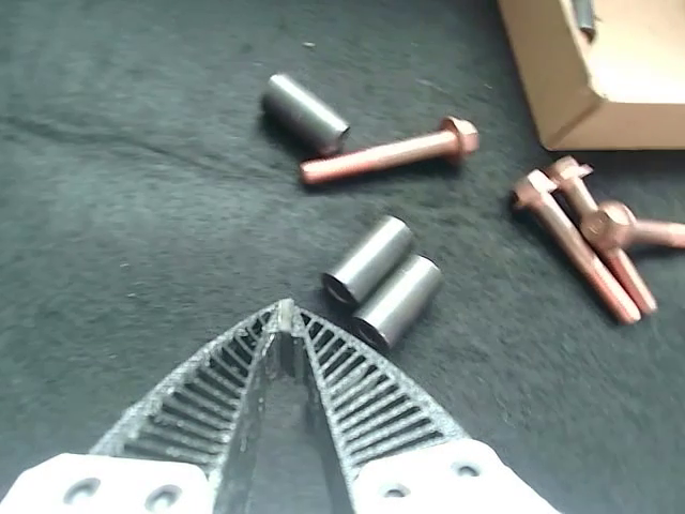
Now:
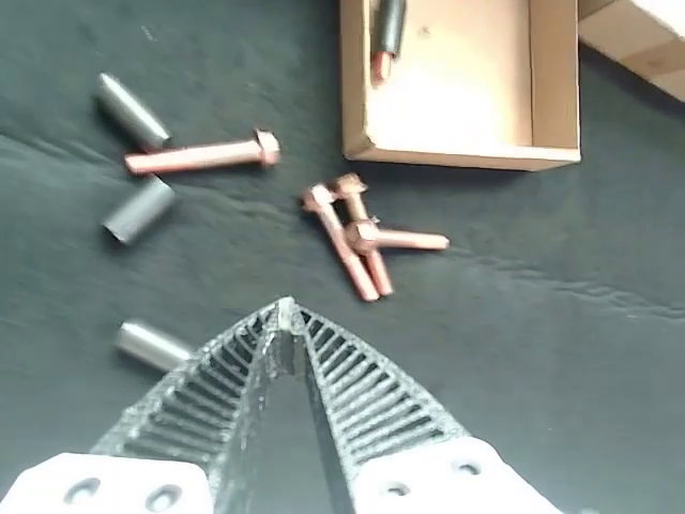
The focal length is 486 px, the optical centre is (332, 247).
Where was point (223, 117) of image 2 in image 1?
[398, 116]
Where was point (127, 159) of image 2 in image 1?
[303, 166]
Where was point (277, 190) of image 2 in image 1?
[476, 191]
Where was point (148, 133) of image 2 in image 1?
[326, 130]
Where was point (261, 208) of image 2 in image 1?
[461, 213]
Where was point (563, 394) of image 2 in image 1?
out of view
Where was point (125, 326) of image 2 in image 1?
hidden
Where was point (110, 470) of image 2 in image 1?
on the gripper
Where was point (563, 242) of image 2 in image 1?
out of view
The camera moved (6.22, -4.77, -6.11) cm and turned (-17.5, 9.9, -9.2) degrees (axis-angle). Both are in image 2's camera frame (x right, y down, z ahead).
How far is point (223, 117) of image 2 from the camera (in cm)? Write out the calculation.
Match in image 1: (398, 116)
Lens distortion: small
Corrected for the turn = (398, 116) rotated by (17.5, -9.9, 9.2) degrees = (352, -52)
Disparity in y = -52 - 117 = -169 px
Pixels from centre = -52 - 247 = -299 px
Depth = (focal length * move down - pixels from centre * move ahead) / disparity = (486 * (-4.77) - (-299) * (-6.11)) / (-169) = (-2318.22 - 1826.89) / (-169) = -4145.11 / (-169) = 24.5 cm
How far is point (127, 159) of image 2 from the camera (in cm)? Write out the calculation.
Match in image 1: (303, 166)
Lens distortion: small
Corrected for the turn = (303, 166) rotated by (17.5, -9.9, 9.2) degrees = (237, -16)
Disparity in y = -16 - 159 = -175 px
Pixels from centre = -16 - 247 = -263 px
Depth = (focal length * move down - pixels from centre * move ahead) / disparity = (486 * (-4.77) - (-263) * (-6.11)) / (-175) = (-2318.22 - 1606.93) / (-175) = -3925.15 / (-175) = 22.4 cm
